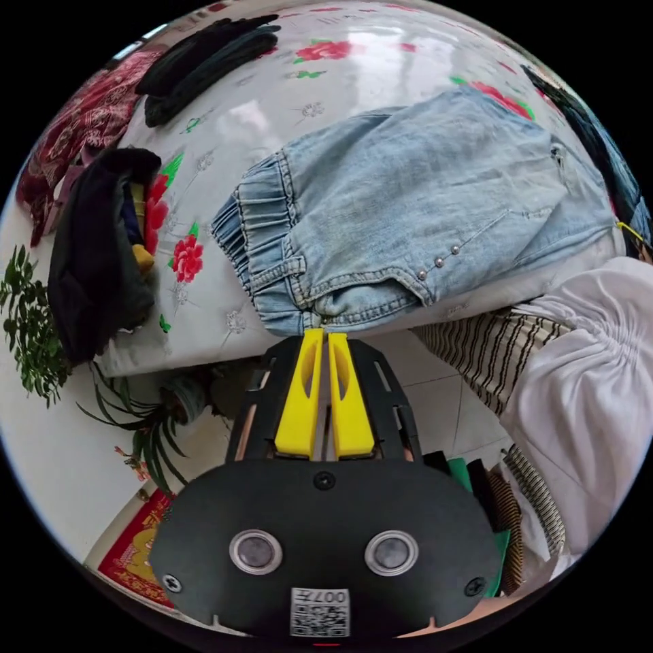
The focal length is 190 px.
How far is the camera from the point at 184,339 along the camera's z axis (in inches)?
13.79

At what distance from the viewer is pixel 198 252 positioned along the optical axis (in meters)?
0.296

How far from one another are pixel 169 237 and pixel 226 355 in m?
0.300

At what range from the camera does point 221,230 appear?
213mm

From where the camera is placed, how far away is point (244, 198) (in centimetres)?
18.1

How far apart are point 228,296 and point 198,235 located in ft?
0.471

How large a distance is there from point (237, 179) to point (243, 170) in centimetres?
2.1

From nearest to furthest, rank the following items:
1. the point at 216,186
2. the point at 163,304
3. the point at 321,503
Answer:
the point at 321,503
the point at 216,186
the point at 163,304

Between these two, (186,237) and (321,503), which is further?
(186,237)

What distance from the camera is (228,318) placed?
315 mm

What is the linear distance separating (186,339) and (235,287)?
186mm

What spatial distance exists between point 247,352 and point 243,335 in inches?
1.40

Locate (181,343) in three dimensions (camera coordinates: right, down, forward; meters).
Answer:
(-0.334, 0.026, 0.355)

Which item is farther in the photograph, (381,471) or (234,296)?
(234,296)

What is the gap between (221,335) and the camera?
0.328 meters

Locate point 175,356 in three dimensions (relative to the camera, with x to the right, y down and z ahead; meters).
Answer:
(-0.375, 0.058, 0.372)

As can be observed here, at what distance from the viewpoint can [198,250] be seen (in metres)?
0.295

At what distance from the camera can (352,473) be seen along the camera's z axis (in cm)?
4.9

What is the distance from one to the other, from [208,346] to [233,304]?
0.118 m

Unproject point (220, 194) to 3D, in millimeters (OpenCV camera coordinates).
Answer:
(-202, -253, 263)

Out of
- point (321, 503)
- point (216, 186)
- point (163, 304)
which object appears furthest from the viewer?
point (163, 304)

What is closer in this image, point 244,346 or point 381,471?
point 381,471

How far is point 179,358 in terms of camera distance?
37.2 centimetres
